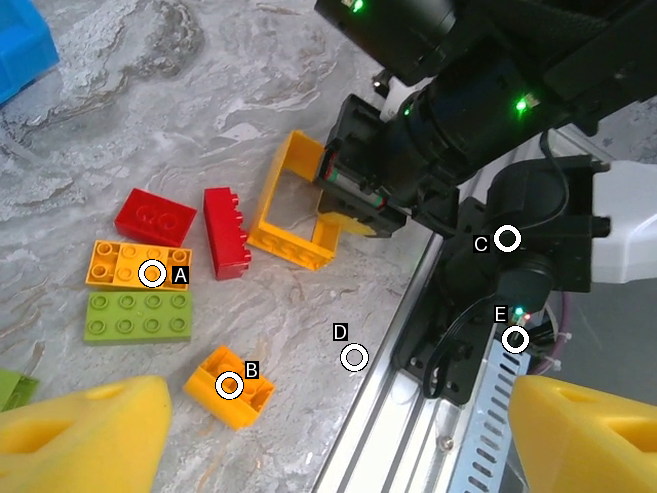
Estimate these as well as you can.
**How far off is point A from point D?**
161 millimeters

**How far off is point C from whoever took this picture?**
251 millimeters

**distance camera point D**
315 millimeters

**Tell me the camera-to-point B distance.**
260 millimeters

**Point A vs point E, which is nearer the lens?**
point A

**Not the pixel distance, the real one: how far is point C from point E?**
163 millimeters

